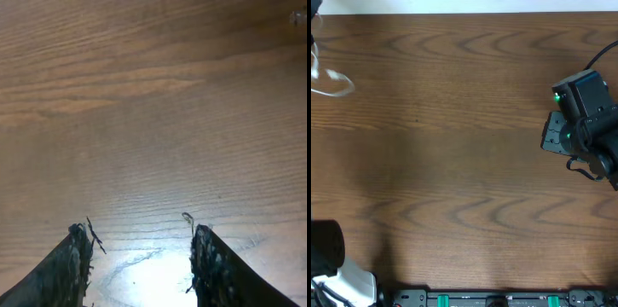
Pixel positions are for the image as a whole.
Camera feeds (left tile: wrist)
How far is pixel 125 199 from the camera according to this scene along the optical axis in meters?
0.328

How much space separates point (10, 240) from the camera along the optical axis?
0.351 metres

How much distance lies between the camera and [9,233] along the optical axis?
35.2 cm

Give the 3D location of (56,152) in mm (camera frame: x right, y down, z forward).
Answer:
(-122, -1, 342)

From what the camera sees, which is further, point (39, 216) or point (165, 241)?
point (39, 216)

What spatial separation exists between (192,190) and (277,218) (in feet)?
0.306

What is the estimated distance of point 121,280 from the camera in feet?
1.078

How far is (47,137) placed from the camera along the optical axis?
344 mm

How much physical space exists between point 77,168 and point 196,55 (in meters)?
0.194

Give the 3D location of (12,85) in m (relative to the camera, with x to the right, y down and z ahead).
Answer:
(-0.186, -0.090, 0.352)

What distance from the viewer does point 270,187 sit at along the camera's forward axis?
30.4 centimetres

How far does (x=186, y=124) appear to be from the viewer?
12.50 inches

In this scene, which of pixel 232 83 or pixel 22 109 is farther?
pixel 22 109

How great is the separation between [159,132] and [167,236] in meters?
0.119

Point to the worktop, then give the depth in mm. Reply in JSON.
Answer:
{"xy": [137, 102], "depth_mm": 326}

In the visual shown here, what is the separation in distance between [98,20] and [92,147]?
15.6 centimetres

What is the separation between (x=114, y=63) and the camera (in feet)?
1.085
